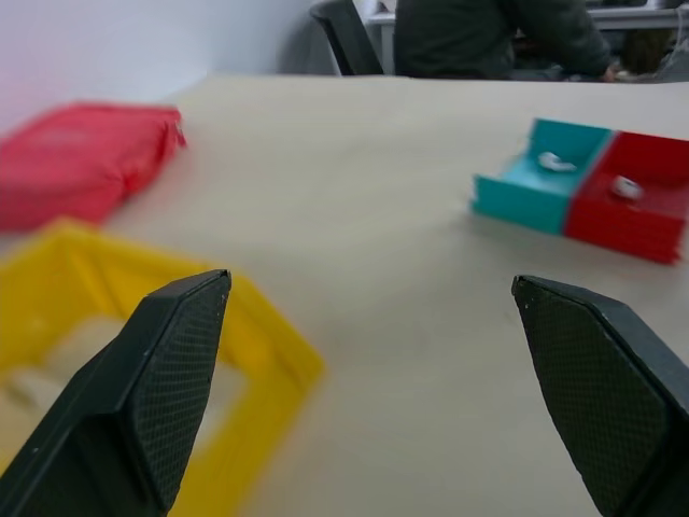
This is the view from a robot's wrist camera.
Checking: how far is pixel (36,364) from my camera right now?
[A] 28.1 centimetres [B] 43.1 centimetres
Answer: A
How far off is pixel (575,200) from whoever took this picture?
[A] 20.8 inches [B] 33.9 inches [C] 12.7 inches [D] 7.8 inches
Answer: C
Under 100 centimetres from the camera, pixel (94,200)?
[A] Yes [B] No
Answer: A
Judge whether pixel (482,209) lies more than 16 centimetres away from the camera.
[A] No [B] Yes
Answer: B
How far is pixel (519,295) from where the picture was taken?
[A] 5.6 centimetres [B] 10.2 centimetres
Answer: B
